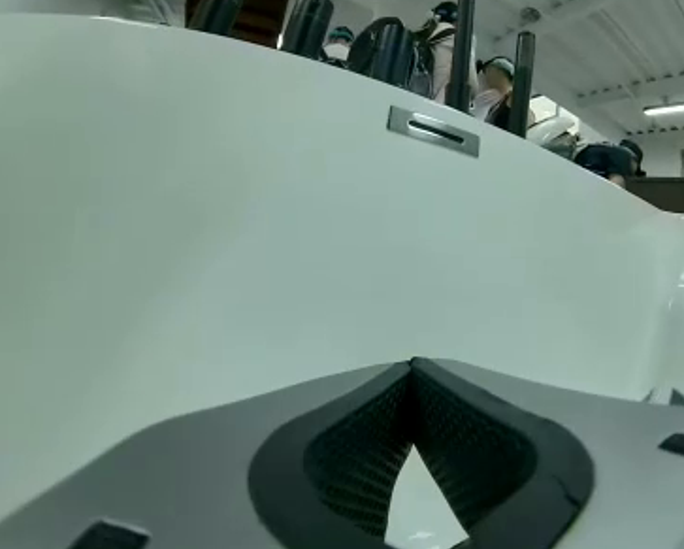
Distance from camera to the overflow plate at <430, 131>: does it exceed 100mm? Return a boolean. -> True
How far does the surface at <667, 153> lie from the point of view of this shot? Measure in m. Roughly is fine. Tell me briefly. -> The camera sees the surface at <667, 153> at a depth of 2.49m.
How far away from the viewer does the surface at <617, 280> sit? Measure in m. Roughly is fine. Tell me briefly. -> Seen from the camera, the surface at <617, 280> lies at a depth of 0.34m.
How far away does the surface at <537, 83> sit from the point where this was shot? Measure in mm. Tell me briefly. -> The distance from the camera to the surface at <537, 83> is 2674mm.
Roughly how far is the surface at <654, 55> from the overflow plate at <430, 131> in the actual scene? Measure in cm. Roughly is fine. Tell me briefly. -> The Euclidean distance from the surface at <654, 55> to the overflow plate at <430, 131> measures 406cm.
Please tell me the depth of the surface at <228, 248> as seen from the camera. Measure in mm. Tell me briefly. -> Along the camera's viewing axis, the surface at <228, 248> is 230mm out.
